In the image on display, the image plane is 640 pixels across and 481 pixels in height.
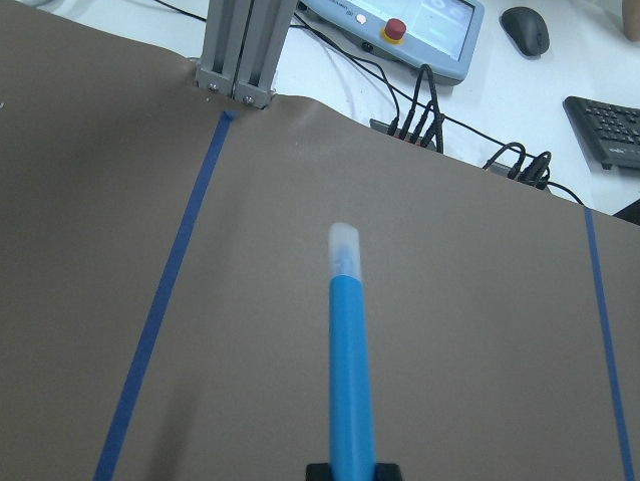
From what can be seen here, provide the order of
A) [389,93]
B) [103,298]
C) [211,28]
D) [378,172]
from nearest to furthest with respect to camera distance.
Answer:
[103,298], [211,28], [378,172], [389,93]

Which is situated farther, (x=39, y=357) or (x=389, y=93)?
(x=389, y=93)

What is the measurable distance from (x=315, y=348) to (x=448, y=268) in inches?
5.99

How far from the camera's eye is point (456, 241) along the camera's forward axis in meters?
0.44

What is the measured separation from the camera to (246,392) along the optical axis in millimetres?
317

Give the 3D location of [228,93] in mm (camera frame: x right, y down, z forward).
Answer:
(-83, -132, 421)

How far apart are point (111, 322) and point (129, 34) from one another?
411 mm

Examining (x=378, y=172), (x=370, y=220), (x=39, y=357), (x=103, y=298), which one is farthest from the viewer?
(x=378, y=172)

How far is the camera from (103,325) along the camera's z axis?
12.16 inches

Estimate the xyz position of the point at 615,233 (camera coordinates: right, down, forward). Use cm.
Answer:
(32.9, -0.8, 51.8)

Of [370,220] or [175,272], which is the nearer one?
[175,272]

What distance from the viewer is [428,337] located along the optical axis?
0.38m

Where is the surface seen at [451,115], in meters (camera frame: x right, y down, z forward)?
(0.194, -0.183, 0.684)

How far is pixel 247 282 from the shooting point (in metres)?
0.35

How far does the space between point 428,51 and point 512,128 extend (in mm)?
174

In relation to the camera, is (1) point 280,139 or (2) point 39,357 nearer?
(2) point 39,357

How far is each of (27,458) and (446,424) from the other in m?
0.28

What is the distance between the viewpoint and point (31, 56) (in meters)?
0.39

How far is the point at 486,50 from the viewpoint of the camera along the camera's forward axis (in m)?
0.79

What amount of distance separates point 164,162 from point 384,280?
0.680 ft

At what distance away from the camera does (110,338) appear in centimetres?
30.7

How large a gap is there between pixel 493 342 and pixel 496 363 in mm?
17

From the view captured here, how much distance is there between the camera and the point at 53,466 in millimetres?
265
